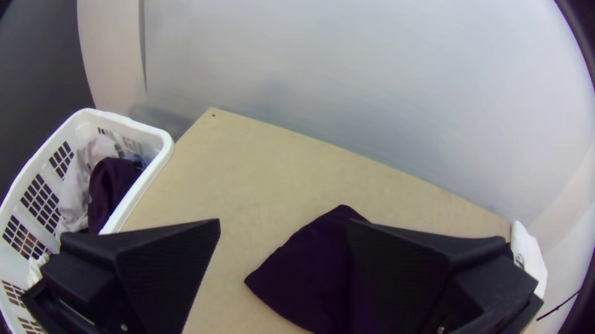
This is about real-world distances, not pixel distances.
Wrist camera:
- How distant is the point at [264, 312] from the point at [139, 40]? A rough figure will do. Answer in a sentence.
- The actual distance between the point at [139, 40] and the point at [264, 312] is close to 808 mm.
- what is distance of the point at [279, 278] to the camera
A rough figure will do. Answer in a sentence.
- In this image, the depth of the point at [279, 278] is roughly 242 mm.
- Let me know the depth of the point at [264, 312]. A rough figure will do. Answer in a sentence.
- Judging by eye, the point at [264, 312] is 212 mm from the camera.
